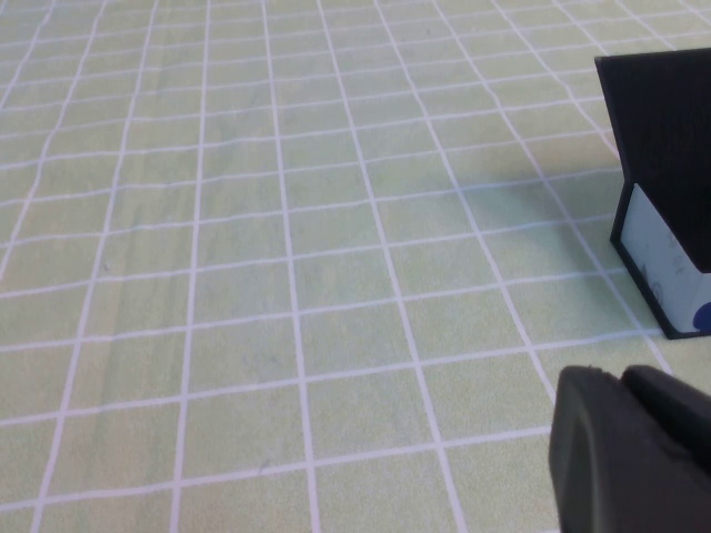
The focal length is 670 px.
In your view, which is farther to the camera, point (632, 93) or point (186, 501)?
point (632, 93)

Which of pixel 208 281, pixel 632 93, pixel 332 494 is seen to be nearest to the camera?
pixel 332 494

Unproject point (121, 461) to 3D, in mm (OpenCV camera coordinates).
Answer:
(-87, 71, 257)

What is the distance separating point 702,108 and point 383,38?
291mm

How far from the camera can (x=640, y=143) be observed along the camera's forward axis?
0.938ft

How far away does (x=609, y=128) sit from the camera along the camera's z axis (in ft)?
1.323

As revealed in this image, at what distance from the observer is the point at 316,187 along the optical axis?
0.381 meters

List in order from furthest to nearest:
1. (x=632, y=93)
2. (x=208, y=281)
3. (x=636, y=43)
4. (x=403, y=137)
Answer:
(x=636, y=43) > (x=403, y=137) > (x=208, y=281) > (x=632, y=93)

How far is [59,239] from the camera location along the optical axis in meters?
0.363

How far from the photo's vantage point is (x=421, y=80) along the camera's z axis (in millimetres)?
466

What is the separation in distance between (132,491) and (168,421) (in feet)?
0.101

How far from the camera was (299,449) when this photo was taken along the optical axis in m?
0.255

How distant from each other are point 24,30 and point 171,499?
503mm

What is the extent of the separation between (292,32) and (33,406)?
14.65 inches

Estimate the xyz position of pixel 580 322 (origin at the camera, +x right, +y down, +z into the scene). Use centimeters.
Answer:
(9.9, 2.0, 29.1)

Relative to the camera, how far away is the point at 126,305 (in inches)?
12.60

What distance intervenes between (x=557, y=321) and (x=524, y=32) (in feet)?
0.981

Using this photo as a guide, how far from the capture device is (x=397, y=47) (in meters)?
0.509

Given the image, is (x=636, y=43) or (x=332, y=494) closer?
(x=332, y=494)

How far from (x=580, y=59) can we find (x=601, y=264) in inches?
8.46

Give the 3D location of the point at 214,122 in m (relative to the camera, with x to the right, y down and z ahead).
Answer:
(-0.090, -0.101, 0.443)

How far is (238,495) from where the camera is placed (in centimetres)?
24.2

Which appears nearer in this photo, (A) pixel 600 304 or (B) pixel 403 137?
(A) pixel 600 304
